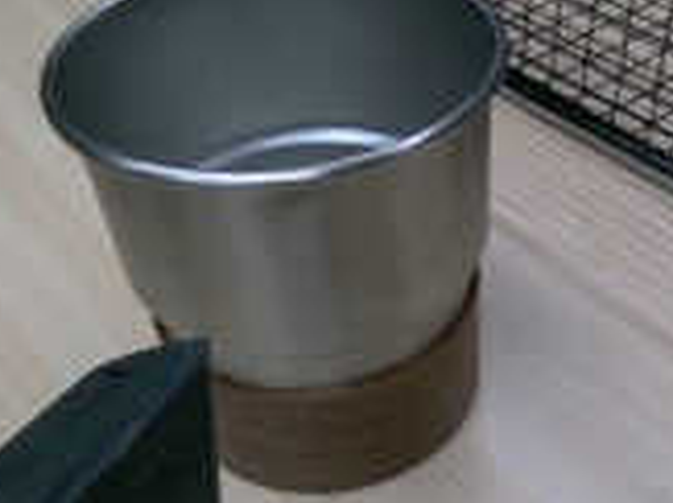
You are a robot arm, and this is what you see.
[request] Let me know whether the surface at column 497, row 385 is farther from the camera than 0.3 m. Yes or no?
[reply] No.
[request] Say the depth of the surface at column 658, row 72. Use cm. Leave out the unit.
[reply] 30.1
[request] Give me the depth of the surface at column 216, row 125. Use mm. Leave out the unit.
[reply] 208
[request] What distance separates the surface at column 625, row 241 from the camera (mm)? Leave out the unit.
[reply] 239
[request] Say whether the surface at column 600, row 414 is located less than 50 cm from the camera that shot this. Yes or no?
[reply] Yes.
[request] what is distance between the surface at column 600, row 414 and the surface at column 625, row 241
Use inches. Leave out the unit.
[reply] 2.5
